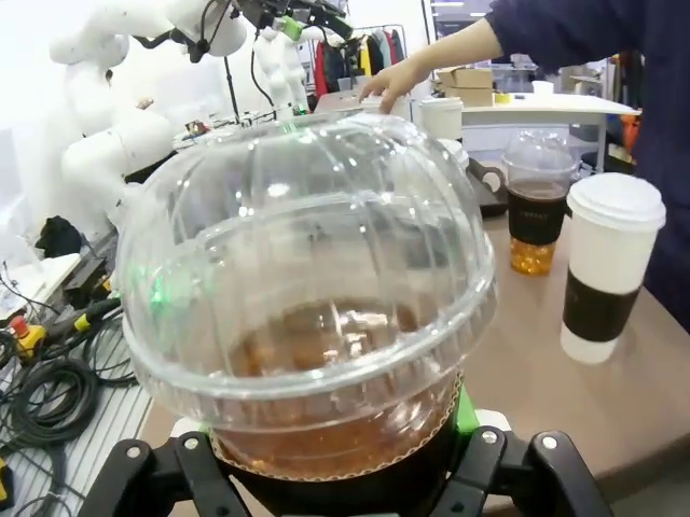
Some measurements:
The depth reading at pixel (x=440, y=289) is 8 centimetres.
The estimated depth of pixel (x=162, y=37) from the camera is 62 centimetres.
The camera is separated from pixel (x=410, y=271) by 8 centimetres.
